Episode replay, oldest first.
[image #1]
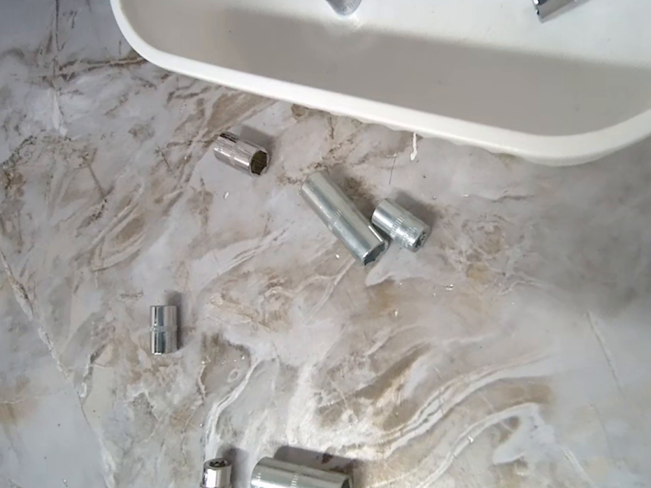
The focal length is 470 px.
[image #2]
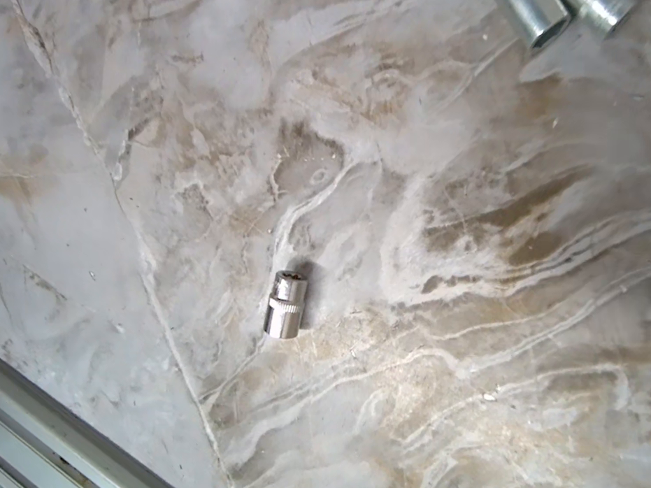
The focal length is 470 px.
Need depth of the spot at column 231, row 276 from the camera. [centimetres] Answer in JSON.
{"answer_cm": 23.7}
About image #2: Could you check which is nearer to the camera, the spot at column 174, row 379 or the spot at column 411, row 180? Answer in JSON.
{"answer": "spot at column 411, row 180"}
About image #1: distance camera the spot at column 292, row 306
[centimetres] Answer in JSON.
{"answer_cm": 24.8}
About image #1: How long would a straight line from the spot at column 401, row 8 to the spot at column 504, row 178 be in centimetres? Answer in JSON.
{"answer_cm": 9.2}
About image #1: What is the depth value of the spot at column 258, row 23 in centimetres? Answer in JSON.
{"answer_cm": 26.6}
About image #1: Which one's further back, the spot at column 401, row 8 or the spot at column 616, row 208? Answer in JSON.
{"answer": "spot at column 401, row 8"}
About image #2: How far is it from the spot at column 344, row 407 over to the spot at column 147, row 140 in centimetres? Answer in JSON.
{"answer_cm": 15.6}
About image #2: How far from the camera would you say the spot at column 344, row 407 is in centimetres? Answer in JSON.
{"answer_cm": 21.5}
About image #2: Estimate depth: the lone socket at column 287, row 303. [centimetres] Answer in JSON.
{"answer_cm": 20.9}
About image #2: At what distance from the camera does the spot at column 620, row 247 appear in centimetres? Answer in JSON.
{"answer_cm": 15.7}
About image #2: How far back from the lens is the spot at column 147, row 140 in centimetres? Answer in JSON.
{"answer_cm": 25.3}
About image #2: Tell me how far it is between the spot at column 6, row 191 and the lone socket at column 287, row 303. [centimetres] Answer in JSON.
{"answer_cm": 19.8}
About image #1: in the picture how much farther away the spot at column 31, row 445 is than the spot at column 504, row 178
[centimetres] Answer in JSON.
{"answer_cm": 13.8}
